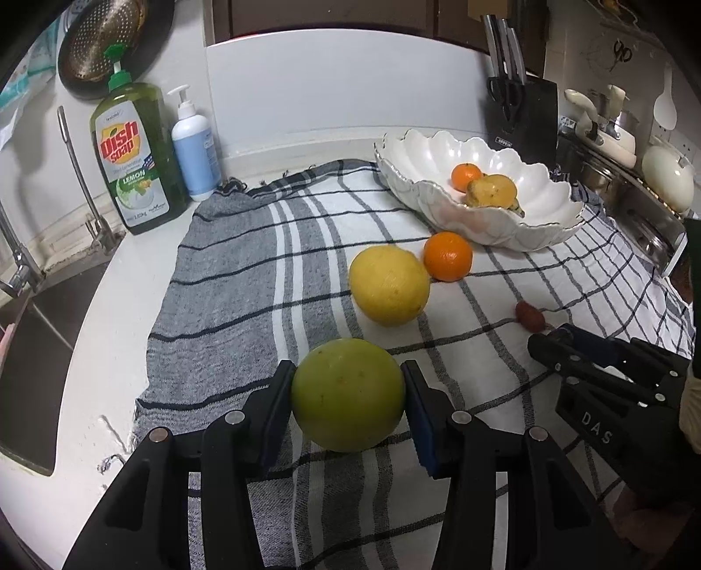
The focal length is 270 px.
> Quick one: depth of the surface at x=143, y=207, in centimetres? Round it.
28 centimetres.
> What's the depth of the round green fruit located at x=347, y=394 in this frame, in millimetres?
87 millimetres.
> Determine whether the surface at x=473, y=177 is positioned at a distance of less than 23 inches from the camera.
Yes.
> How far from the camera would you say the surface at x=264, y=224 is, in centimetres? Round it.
30 centimetres.
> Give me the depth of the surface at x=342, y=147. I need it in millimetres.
410 millimetres.
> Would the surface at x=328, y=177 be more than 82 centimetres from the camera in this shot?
No.
